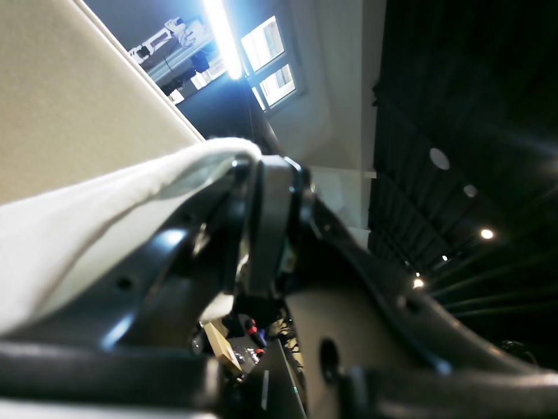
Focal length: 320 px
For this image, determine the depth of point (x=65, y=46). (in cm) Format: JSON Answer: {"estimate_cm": 30.2}
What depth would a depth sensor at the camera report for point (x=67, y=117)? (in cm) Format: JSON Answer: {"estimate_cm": 35.2}
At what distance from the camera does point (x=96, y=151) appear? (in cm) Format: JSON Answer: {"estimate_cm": 40.1}
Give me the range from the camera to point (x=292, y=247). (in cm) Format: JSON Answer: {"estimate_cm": 9.9}
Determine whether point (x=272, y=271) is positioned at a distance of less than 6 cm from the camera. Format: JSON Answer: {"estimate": false}
